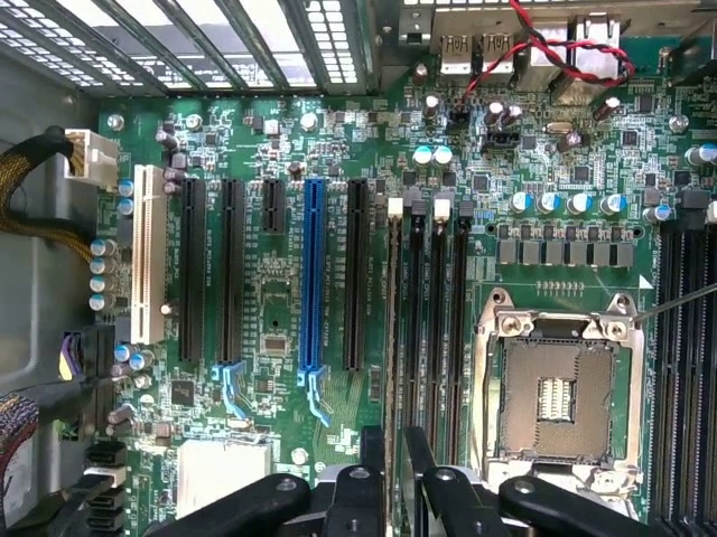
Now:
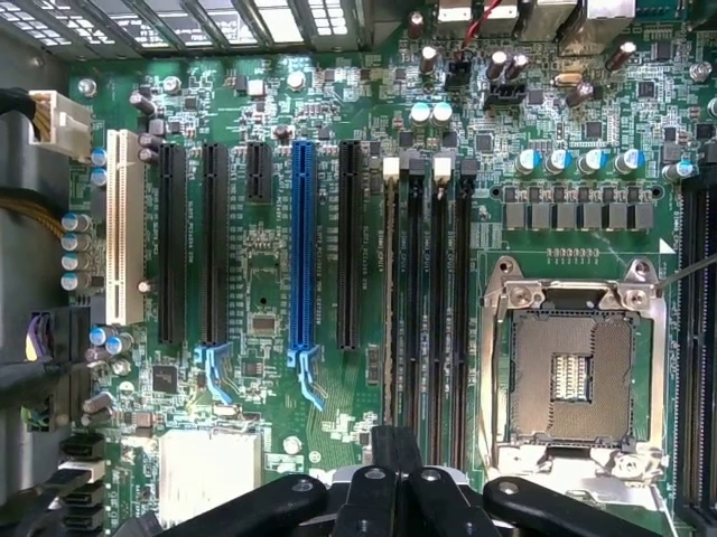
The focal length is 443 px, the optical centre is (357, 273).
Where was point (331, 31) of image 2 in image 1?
[342, 80]
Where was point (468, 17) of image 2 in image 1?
[468, 71]
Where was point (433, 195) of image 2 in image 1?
[433, 231]
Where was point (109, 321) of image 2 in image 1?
[134, 340]
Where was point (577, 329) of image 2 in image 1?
[562, 356]
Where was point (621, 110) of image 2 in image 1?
[606, 156]
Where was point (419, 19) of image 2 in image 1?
[423, 70]
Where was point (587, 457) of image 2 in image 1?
[569, 472]
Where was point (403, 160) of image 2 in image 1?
[407, 198]
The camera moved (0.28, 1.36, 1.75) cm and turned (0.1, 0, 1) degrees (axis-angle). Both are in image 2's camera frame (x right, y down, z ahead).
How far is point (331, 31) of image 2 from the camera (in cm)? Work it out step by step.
In image 1: (342, 80)
Lens distortion: small
With the camera's turn undone = (342, 80) rotated by (-0.1, 0, -1) degrees = (339, 81)
Disparity in y = 81 - 31 = 50 px
Pixels from centre = 81 - 273 = -192 px
Depth = (focal length * move down - pixels from centre * move ahead) / disparity = (443 * 1.36 - (-192) * 1.75) / 50 = (602.48 - (-336)) / 50 = 938.48 / 50 = 18.8 cm
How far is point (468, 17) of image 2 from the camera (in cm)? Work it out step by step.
In image 1: (468, 71)
Lens distortion: small
With the camera's turn undone = (468, 71) rotated by (-0.1, 0, -1) degrees = (464, 70)
Disparity in y = 70 - 17 = 53 px
Pixels from centre = 70 - 273 = -203 px
Depth = (focal length * move down - pixels from centre * move ahead) / disparity = (443 * 1.36 - (-203) * 1.75) / 53 = (602.48 - (-355.25)) / 53 = 957.73 / 53 = 18.1 cm
